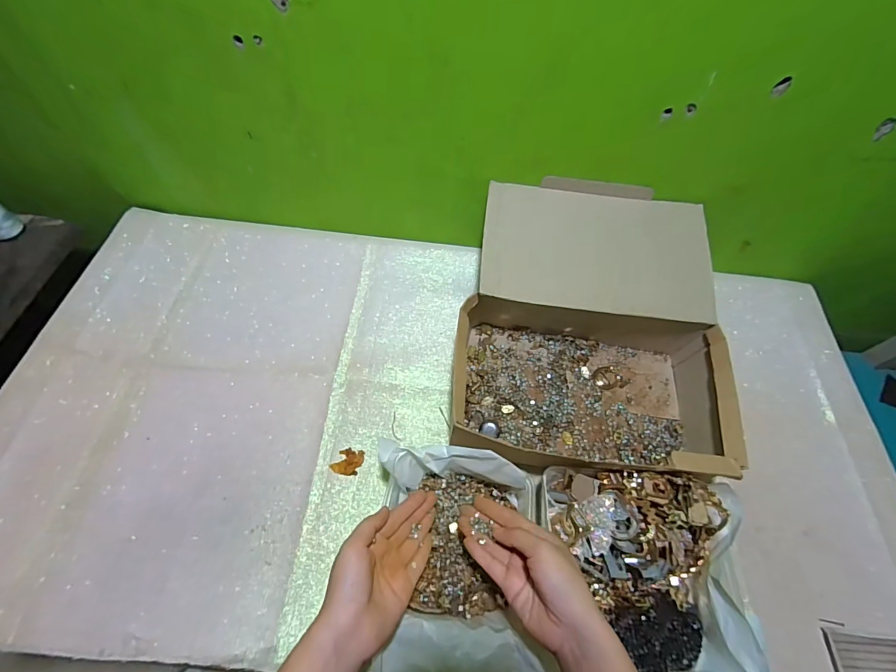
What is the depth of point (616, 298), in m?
0.483
